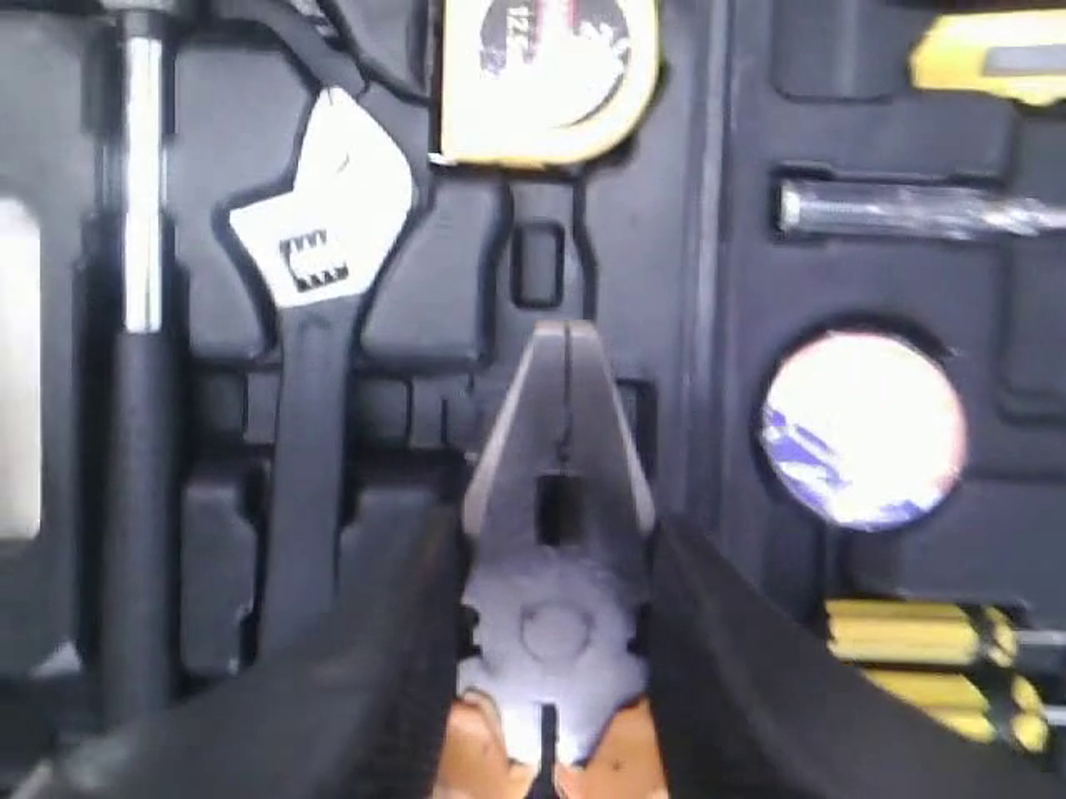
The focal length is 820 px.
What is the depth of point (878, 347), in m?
0.22
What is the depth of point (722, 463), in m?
0.23
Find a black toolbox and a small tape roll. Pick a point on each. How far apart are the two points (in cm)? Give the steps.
Black toolbox: at (653, 242), depth ≈ 22.2 cm
Small tape roll: at (863, 420), depth ≈ 21.9 cm
Offset in the image plane ≈ 7.3 cm
Depth offset = 22.2 − 21.9 = 0.3 cm
Straight-line distance = √(offset in the image plane² + depth offset²) = √(7.3² + 0.3²) = 7.3 cm
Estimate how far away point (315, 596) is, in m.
0.23
